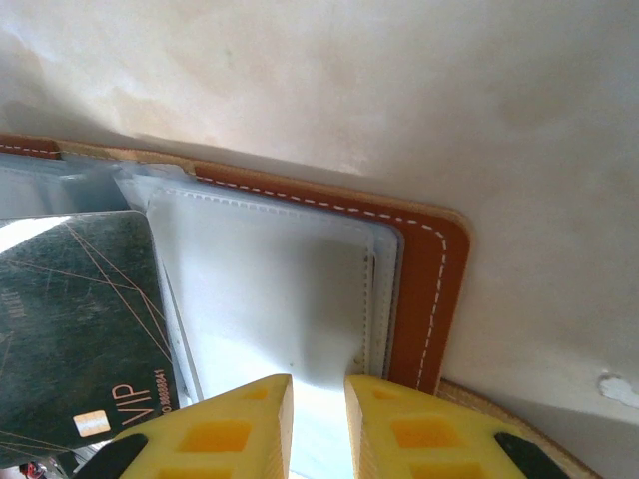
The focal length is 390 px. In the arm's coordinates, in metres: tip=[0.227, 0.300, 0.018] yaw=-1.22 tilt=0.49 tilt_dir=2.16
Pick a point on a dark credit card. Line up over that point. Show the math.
Dark credit card: at (70, 319)
Spot straight below the gripper: (328, 381)
Gap right in the image: about -0.066 m
Gap up in the image: about 0.008 m
Image right, in the arm's axes = (cos(yaw), sin(yaw)) = (cos(-1.22), sin(-1.22)) = (0.344, -0.939)
Image up, in the arm's axes = (-sin(yaw), cos(yaw)) = (0.939, 0.344)
Move = gap right * image right + gap up * image up = -0.066 * (0.344, -0.939) + 0.008 * (0.939, 0.344) = (-0.015, 0.065) m
Target = tip + move = (0.227, 0.300) + (-0.015, 0.065) = (0.212, 0.365) m
Distance to move = sqrt((-0.015)^2 + 0.065^2) = 0.067 m
Already lined up (within 0.02 m)? 0.067 >= 0.02, so no
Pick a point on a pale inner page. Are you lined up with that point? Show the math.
Pale inner page: at (271, 289)
Spot straight below the gripper: (328, 381)
Gap right in the image: about -0.014 m
Gap up in the image: about 0.024 m
Image right, in the arm's axes = (cos(yaw), sin(yaw)) = (cos(-1.22), sin(-1.22)) = (0.344, -0.939)
Image up, in the arm's axes = (-sin(yaw), cos(yaw)) = (0.939, 0.344)
Move = gap right * image right + gap up * image up = -0.014 * (0.344, -0.939) + 0.024 * (0.939, 0.344) = (0.018, 0.021) m
Target = tip + move = (0.227, 0.300) + (0.018, 0.021) = (0.245, 0.321) m
Distance to move = sqrt(0.018^2 + 0.021^2) = 0.028 m
Lined up (within 0.02 m)? 0.028 >= 0.02, so no
